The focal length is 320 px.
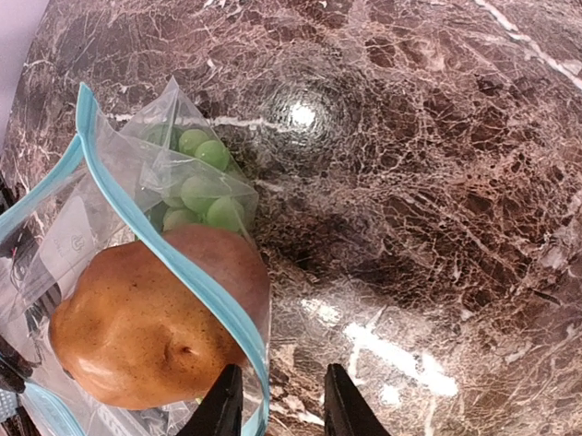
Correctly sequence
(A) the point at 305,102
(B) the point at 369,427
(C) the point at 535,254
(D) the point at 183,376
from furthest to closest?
(A) the point at 305,102
(C) the point at 535,254
(D) the point at 183,376
(B) the point at 369,427

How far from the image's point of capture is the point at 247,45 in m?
0.173

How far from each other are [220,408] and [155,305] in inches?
1.46

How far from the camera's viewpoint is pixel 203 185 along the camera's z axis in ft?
0.499

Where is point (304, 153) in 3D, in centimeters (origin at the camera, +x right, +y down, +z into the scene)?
(0.7, -3.3, 16.1)

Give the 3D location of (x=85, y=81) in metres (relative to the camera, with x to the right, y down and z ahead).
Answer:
(-0.206, -0.138, 0.251)

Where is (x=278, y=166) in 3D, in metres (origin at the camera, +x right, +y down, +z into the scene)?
(-0.007, -0.028, 0.168)

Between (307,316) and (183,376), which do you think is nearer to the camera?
(183,376)

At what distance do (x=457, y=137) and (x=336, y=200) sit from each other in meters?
0.067

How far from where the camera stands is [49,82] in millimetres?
293

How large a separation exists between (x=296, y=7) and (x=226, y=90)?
6.7cm

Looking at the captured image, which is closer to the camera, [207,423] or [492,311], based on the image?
[207,423]

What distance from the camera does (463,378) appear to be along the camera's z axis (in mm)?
131

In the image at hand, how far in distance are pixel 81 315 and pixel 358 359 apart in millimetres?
132

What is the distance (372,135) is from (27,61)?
0.552m

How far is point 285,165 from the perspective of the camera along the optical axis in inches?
6.54

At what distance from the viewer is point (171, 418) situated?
0.216 meters

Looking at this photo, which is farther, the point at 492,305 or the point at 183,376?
the point at 492,305

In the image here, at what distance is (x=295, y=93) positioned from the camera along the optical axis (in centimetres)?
16.2

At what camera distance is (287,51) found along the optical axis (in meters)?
0.163

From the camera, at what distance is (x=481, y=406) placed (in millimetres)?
126

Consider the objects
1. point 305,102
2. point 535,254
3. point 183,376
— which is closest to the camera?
point 183,376

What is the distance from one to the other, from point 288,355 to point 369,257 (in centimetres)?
7.4
